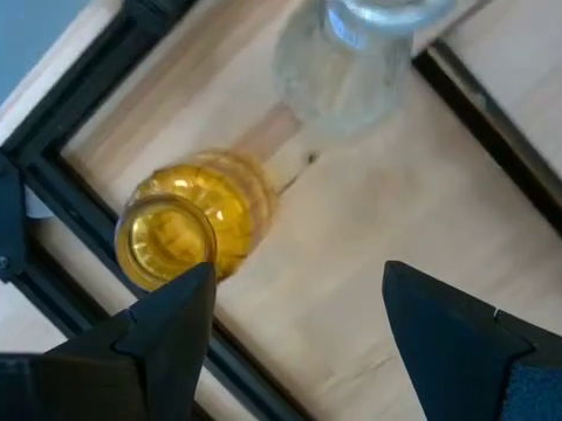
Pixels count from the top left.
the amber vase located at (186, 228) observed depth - 0.133 m.
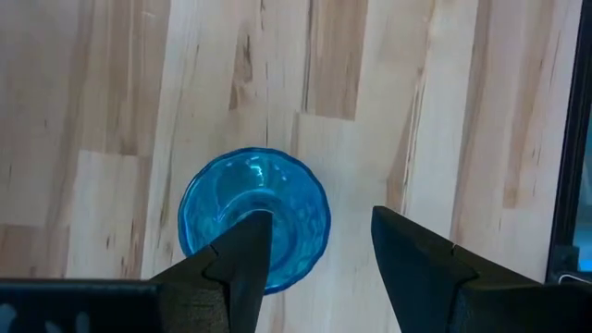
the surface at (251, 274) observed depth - 0.076 m.
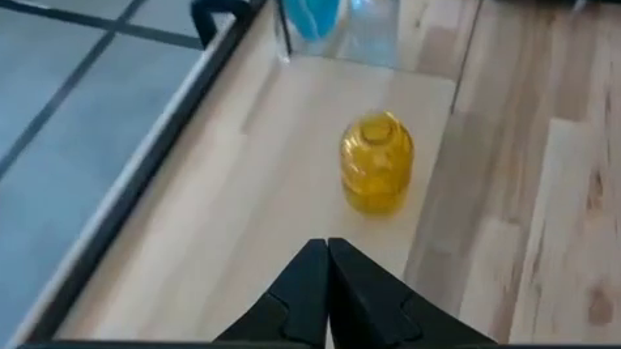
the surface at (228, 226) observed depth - 0.410 m.
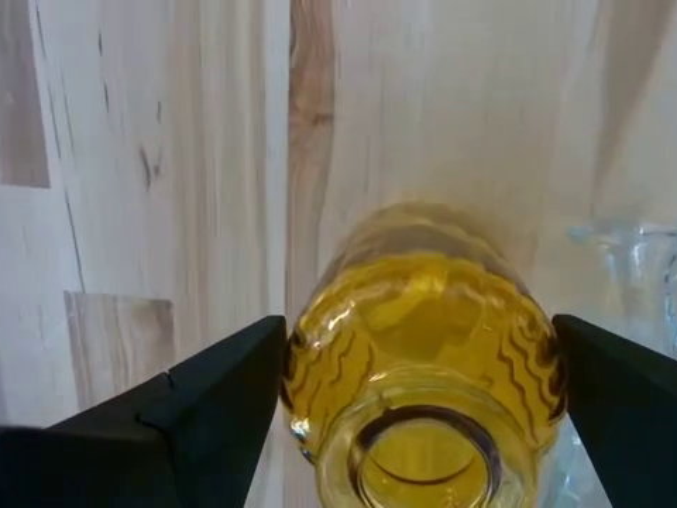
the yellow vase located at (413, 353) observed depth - 0.087 m.
